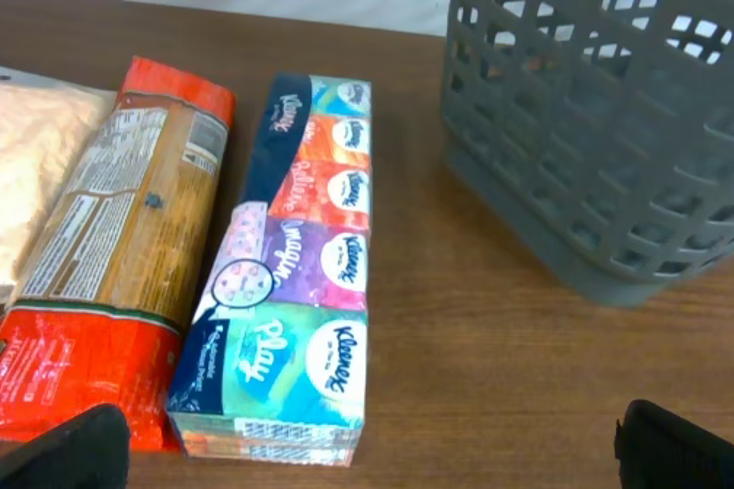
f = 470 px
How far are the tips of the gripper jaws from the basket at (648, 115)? approx 19.5 cm
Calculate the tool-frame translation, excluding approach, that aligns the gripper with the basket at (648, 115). right 11.8 cm, up 3.8 cm
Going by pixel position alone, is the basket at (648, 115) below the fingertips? no
